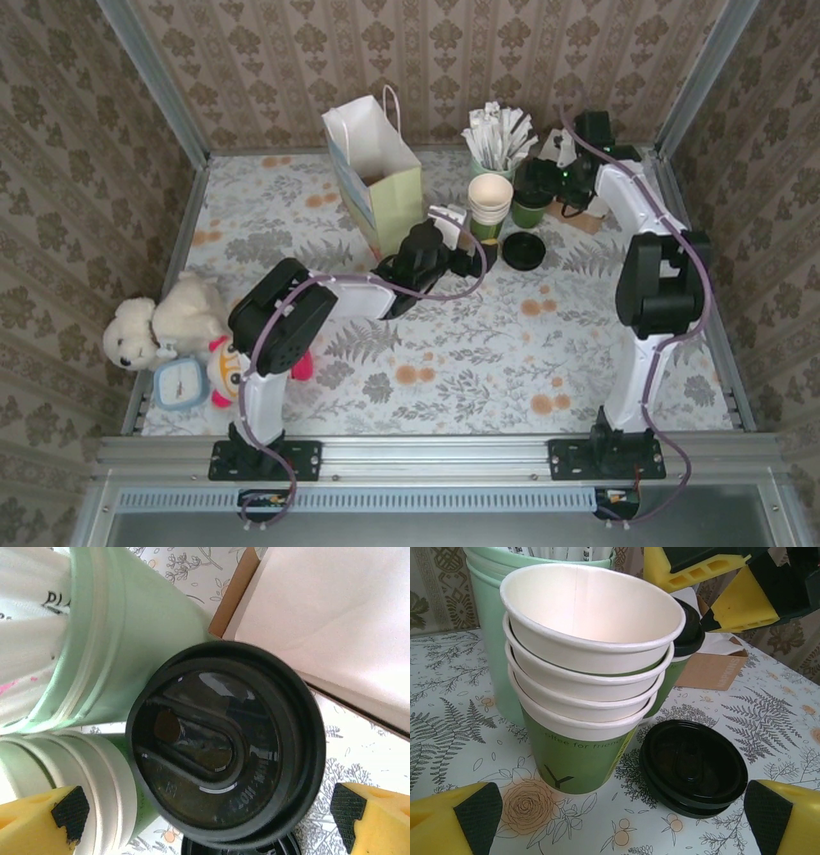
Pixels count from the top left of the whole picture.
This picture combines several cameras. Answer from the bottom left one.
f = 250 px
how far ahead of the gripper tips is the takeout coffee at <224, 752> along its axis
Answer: 0.008 m.
